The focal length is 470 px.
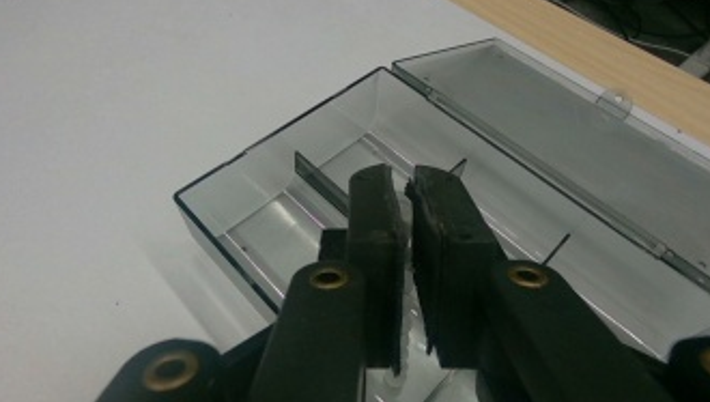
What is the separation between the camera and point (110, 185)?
0.240 metres

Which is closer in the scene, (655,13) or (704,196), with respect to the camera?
(704,196)

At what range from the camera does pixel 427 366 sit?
194mm

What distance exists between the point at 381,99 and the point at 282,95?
0.231 feet

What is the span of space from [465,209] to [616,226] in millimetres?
136

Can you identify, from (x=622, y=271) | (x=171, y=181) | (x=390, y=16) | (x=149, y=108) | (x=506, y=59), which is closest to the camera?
(x=622, y=271)

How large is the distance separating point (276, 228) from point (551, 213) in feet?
0.430

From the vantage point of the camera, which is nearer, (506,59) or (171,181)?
(171,181)

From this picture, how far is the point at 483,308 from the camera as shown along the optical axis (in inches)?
2.89

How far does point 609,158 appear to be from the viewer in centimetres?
26.6

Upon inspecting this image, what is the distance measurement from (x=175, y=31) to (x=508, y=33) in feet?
0.825

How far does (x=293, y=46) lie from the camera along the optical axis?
31.4cm

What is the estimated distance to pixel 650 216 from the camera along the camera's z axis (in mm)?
233

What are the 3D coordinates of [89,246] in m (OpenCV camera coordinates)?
(-0.124, 0.021, 0.220)

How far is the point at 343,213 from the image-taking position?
0.230 metres

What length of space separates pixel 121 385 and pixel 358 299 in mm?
31

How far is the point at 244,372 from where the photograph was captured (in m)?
0.068

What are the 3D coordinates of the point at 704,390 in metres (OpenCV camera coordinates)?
(0.040, 0.022, 0.054)

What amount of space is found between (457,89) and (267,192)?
4.78 inches

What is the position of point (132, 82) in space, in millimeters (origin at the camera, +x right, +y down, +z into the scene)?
(-137, -73, 285)

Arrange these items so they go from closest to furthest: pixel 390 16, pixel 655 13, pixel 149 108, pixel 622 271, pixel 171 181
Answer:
pixel 622 271 < pixel 171 181 < pixel 149 108 < pixel 390 16 < pixel 655 13

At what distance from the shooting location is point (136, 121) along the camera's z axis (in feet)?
0.874

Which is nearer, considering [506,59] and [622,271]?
[622,271]
